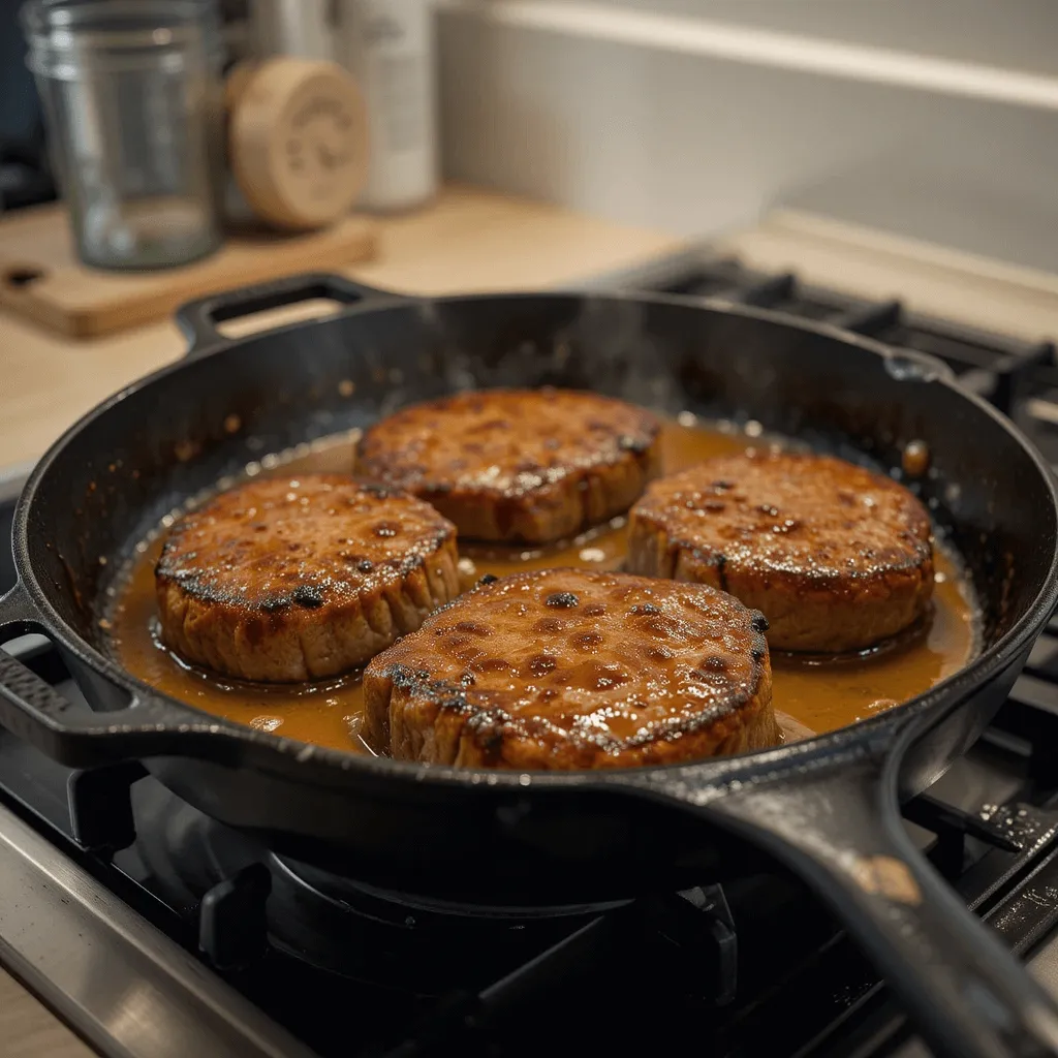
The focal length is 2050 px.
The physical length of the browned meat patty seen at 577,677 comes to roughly 10.3 cm.
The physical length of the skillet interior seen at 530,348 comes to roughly 32.2 cm.
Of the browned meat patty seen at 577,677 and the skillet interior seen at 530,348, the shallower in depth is the browned meat patty.
